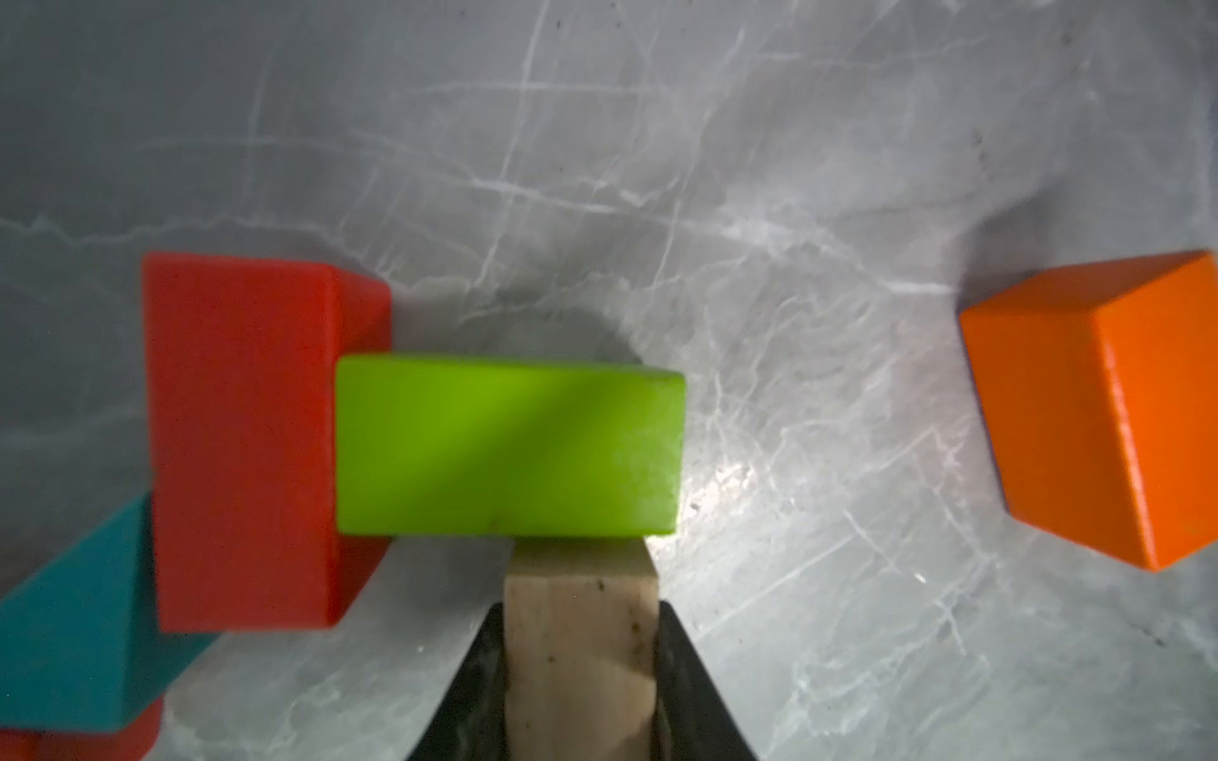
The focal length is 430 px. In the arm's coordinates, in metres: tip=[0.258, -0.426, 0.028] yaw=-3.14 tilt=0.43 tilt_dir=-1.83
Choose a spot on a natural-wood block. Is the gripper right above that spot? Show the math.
Natural-wood block: pixel (581, 588)
Spot straight below the gripper: (595, 622)
Error right in the picture ≈ -0.004 m
Error up in the picture ≈ 0.019 m
Picture right, in the arm's axes = (cos(yaw), sin(yaw)) = (cos(-3.14), sin(-3.14)) = (-1.000, -0.002)
Picture up, in the arm's axes = (-sin(yaw), cos(yaw)) = (0.002, -1.000)
Move = error right * picture right + error up * picture up = -0.004 * (-1.000, -0.002) + 0.019 * (0.002, -1.000) = (0.004, -0.019) m
New position = tip + move = (0.258, -0.426) + (0.004, -0.019) = (0.262, -0.445) m
Distance to move = sqrt(0.004^2 + (-0.019)^2) = 0.019 m
Lined up (within 0.02 m)? 0.019 < 0.02, so yes
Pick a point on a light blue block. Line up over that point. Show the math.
Light blue block: pixel (91, 661)
Spot straight below the gripper: (595, 622)
Error right in the picture ≈ -0.085 m
Error up in the picture ≈ 0.009 m, ignoring height (the point only appears below the landing spot because of the viewpoint)
Picture right, in the arm's axes = (cos(yaw), sin(yaw)) = (cos(-3.14), sin(-3.14)) = (-1.000, -0.002)
Picture up, in the arm's axes = (-sin(yaw), cos(yaw)) = (0.002, -1.000)
Move = error right * picture right + error up * picture up = -0.085 * (-1.000, -0.002) + 0.009 * (0.002, -1.000) = (0.085, -0.009) m
New position = tip + move = (0.258, -0.426) + (0.085, -0.009) = (0.343, -0.435) m
Distance to move = sqrt(0.085^2 + (-0.009)^2) = 0.085 m
Lined up already (within 0.02 m)? 0.085 >= 0.02, so no
